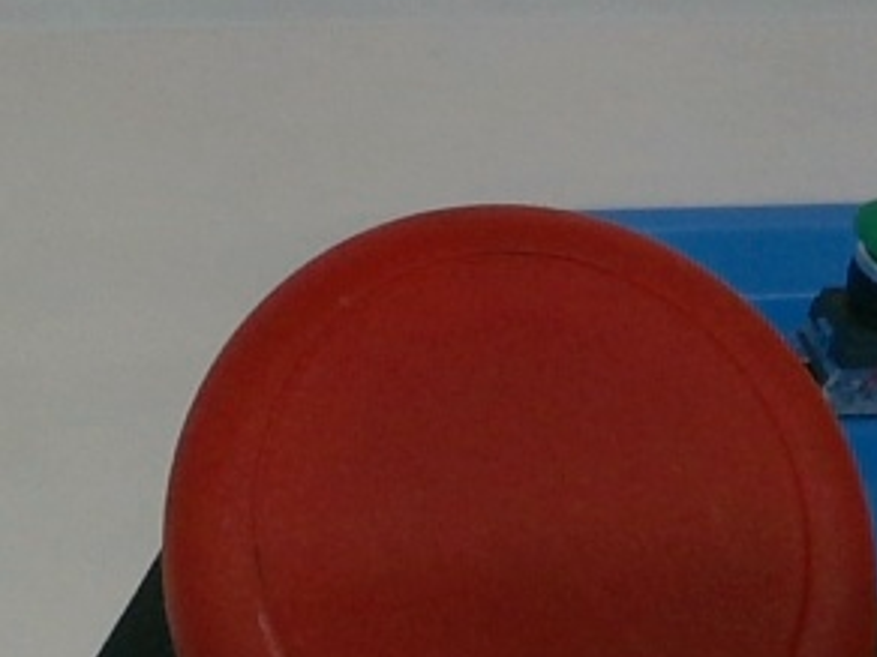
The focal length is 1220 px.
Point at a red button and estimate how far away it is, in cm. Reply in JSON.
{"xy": [521, 565], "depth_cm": 6.3}
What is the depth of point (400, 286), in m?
0.07
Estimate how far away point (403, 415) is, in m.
0.07
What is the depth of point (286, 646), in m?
0.06
